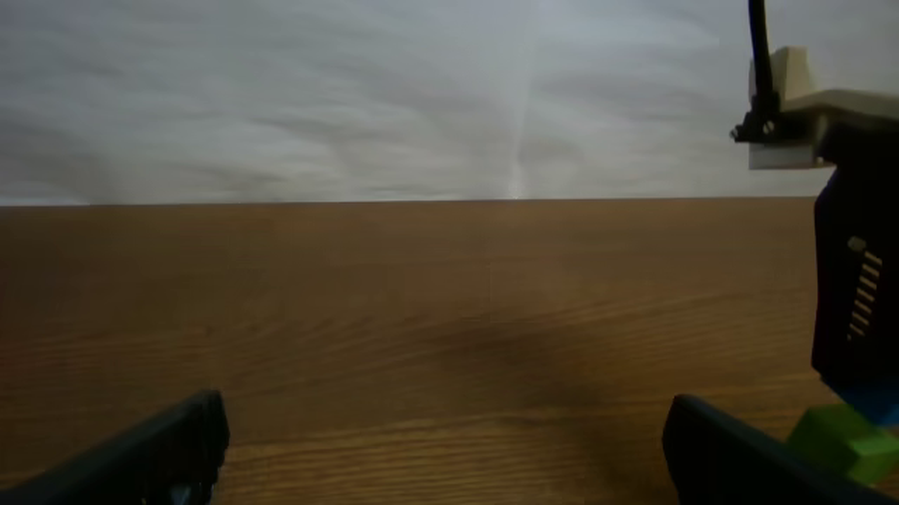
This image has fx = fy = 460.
Prompt: How much farther forward along the tool axis is the green cube @ (835, 439) than the fingertips?
Response: That'd be 9.0 centimetres.

Prompt: In the end effector frame, what up/down move lines me up with the green cube @ (835, 439)?
Response: Just 9.6 centimetres down.

Prompt: Is the green cube @ (835, 439) located on the left relative to the gripper in this image?
Response: no

